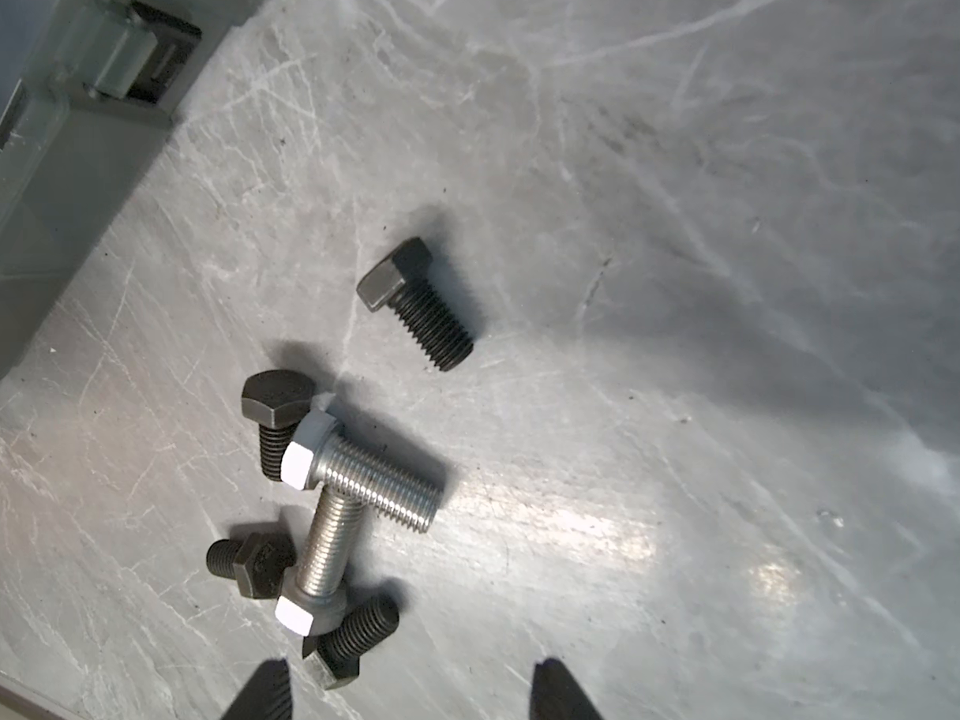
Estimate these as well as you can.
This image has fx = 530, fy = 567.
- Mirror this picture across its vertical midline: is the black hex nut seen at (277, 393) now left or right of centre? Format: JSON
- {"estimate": "right"}
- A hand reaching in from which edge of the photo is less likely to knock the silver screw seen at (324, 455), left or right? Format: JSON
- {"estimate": "right"}
